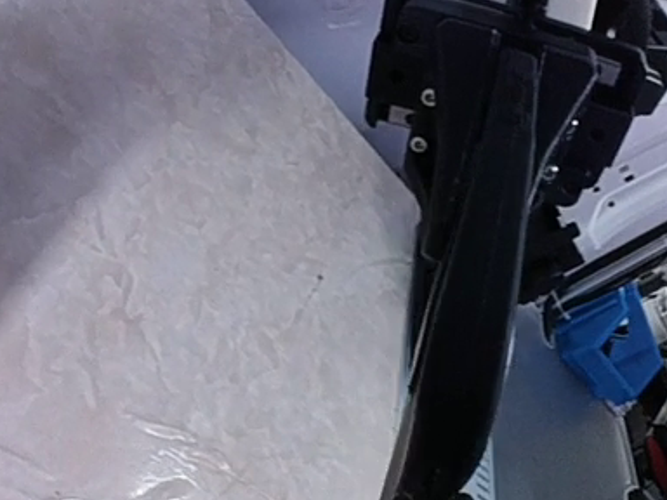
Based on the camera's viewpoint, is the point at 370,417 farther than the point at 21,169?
Yes

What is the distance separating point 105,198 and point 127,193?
0.71 inches

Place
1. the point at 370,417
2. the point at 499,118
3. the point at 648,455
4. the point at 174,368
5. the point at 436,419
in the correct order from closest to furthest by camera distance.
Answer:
1. the point at 436,419
2. the point at 499,118
3. the point at 174,368
4. the point at 370,417
5. the point at 648,455

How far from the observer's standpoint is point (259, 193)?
0.44m

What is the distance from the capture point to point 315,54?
686mm

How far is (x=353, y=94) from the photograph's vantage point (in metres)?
0.71

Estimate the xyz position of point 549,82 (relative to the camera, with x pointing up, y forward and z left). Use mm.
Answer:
(54, 182, -68)

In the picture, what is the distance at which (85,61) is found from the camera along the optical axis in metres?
0.35

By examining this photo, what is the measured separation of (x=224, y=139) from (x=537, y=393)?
0.47 m

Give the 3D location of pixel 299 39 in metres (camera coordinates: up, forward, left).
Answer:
(0.240, 0.676, 0.043)

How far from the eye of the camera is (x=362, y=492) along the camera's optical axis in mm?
367

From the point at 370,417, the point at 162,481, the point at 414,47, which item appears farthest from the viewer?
the point at 370,417

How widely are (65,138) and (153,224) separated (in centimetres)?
7.1

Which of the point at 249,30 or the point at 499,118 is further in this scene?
the point at 249,30

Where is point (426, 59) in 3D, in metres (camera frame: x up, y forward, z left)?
(0.068, 0.209, -0.032)

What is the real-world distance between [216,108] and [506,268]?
37.8 centimetres

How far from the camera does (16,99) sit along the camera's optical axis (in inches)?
11.60

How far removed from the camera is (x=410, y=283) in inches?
22.32

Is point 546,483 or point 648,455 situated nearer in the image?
point 546,483

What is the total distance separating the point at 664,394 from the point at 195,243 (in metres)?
3.93

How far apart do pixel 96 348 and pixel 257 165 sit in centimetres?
22.3

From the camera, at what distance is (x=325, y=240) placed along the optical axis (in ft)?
1.59

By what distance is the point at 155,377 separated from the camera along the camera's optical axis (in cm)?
29.2
